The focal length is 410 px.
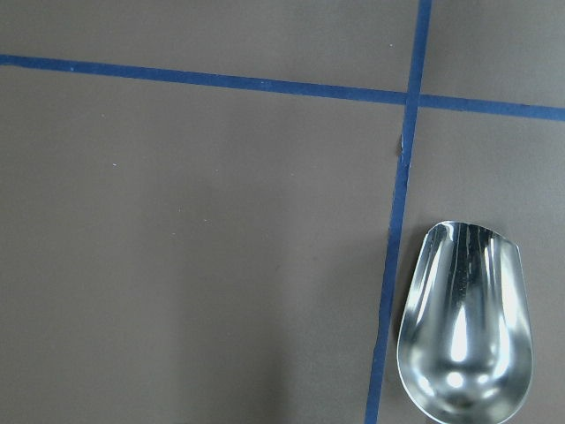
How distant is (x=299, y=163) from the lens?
0.337 metres

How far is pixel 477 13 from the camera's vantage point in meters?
0.325

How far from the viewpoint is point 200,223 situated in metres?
0.344

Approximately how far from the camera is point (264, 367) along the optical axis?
34.4 centimetres

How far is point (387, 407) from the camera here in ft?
1.109

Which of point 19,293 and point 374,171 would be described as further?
point 19,293

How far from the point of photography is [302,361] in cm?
34.2

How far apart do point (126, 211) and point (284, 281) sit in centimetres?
14.7

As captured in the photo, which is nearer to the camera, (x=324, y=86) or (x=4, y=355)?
(x=324, y=86)

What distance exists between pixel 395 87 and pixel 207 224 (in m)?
0.191

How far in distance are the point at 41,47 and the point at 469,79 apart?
359mm

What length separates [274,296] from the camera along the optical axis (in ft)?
1.121

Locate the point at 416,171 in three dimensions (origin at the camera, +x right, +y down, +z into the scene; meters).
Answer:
(0.108, -0.032, 0.331)

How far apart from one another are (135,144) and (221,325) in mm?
170

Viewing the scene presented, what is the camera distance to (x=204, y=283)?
345mm

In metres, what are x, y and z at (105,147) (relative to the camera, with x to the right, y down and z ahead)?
(-0.152, -0.054, 0.348)

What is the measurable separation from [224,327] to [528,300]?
0.249 meters

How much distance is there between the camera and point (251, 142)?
1.114ft

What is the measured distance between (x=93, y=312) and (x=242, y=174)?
17.6 cm

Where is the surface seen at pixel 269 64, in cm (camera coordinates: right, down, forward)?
(-1.2, -12.0, 33.7)
